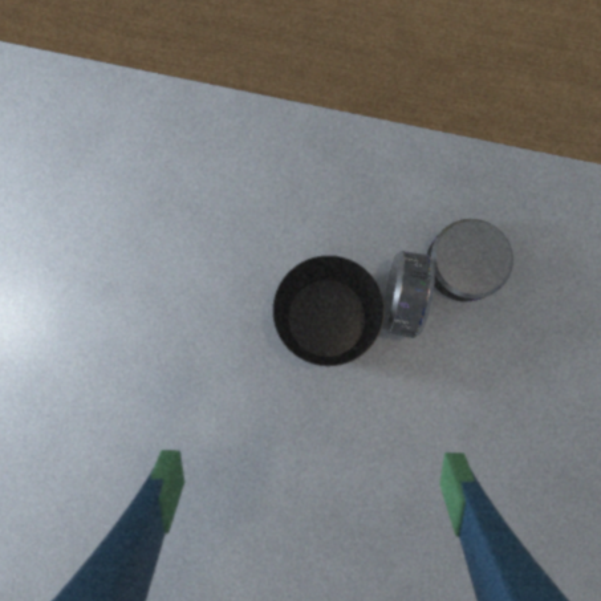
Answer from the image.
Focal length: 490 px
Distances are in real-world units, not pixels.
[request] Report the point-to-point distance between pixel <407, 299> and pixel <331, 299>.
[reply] About 4.2 in.
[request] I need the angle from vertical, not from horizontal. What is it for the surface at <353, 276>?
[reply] About 9°.
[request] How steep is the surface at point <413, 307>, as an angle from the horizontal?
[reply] About 25°.
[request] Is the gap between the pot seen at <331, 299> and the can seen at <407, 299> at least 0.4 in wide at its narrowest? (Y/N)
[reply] N.
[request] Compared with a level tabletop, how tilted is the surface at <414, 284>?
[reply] About 4°.
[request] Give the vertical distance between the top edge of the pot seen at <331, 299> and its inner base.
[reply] About 2.8 in.
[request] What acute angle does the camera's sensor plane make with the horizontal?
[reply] About 8°.
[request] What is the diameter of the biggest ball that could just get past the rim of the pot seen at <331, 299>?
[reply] About 4.1 in.
